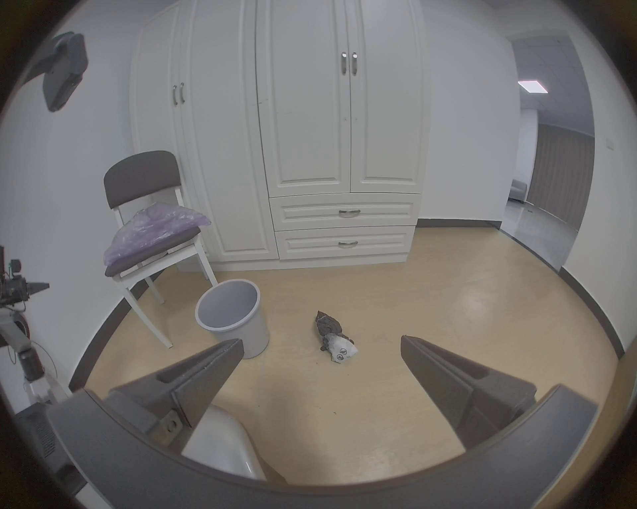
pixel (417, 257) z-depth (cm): 108.3
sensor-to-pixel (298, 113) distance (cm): 60.2
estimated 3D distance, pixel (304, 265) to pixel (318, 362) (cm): 58.6
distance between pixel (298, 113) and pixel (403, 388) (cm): 111.7
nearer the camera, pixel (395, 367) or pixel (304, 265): pixel (395, 367)
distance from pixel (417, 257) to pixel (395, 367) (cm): 79.9
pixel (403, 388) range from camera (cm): 44.3
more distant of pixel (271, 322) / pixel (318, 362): pixel (271, 322)
